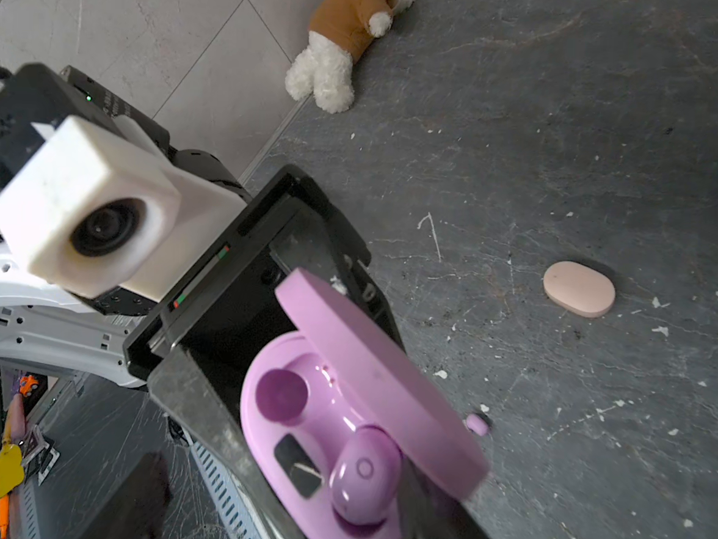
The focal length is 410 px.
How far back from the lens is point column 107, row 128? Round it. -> 4 inches
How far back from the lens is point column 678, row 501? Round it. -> 15 inches
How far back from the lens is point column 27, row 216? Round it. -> 3 inches
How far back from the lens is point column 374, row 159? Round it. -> 25 inches
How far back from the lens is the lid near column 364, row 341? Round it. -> 3 inches
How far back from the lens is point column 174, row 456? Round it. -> 23 inches
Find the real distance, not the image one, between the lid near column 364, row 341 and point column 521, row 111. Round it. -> 22 inches
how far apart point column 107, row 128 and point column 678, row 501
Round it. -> 19 inches
